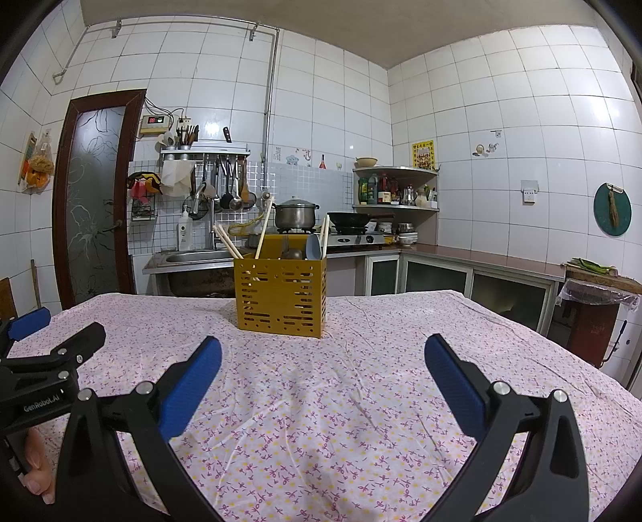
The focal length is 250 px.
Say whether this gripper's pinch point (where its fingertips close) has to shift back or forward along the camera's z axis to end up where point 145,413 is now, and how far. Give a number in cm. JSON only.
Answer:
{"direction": "back", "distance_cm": 7.9}

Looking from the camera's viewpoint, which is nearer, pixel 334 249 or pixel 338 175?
pixel 334 249

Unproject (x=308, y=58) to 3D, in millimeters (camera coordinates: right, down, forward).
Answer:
(-112, -1797, 1607)

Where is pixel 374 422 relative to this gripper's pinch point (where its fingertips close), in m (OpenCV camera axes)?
(0.051, 0.119, 0.073)

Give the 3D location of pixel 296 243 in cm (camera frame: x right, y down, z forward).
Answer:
(-4.6, -3.7, 45.4)

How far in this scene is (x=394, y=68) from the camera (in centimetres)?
199.5

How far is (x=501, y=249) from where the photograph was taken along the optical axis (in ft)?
4.829

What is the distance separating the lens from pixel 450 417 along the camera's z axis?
19.4 centimetres

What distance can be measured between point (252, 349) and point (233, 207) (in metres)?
1.266

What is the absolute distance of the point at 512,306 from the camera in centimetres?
103.5

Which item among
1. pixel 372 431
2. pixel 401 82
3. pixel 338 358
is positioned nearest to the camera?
pixel 372 431

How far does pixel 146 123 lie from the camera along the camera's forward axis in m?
1.078

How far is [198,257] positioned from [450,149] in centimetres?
204.7

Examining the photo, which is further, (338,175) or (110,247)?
(338,175)

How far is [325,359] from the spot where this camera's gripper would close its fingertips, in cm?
22.0

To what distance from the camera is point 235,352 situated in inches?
13.28

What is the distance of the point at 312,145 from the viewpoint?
1.789 metres

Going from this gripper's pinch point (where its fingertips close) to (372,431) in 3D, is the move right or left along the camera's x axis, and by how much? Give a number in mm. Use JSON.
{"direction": "right", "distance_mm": 46}

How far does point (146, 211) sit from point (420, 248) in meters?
1.814

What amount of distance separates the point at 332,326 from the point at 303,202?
1085 millimetres

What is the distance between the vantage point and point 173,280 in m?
1.014

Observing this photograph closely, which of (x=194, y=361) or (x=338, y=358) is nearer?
(x=194, y=361)

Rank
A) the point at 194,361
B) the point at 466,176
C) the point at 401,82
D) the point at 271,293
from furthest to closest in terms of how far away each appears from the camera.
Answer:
the point at 401,82, the point at 466,176, the point at 271,293, the point at 194,361

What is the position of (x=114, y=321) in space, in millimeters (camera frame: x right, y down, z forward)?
(-429, 120, 367)

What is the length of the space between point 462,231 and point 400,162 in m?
0.936

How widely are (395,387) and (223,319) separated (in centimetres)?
34.0

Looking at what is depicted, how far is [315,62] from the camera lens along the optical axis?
164.6 centimetres
